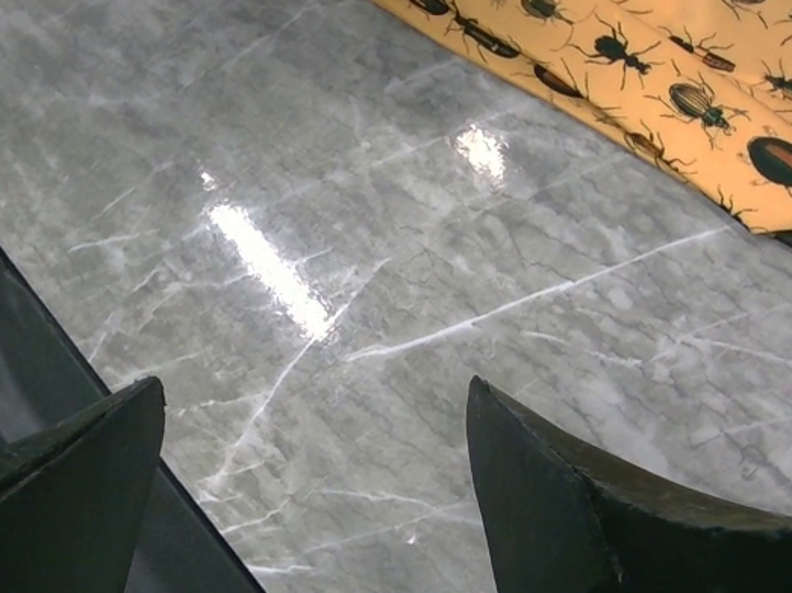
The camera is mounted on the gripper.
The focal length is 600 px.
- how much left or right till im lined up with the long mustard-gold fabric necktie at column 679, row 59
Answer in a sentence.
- Measured left/right from the fingertips, the long mustard-gold fabric necktie at column 679, row 59 sits 134 mm right.
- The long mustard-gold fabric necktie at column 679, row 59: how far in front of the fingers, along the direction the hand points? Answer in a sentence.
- Along where the gripper points, the separation between its tips and the long mustard-gold fabric necktie at column 679, row 59 is 137 mm.
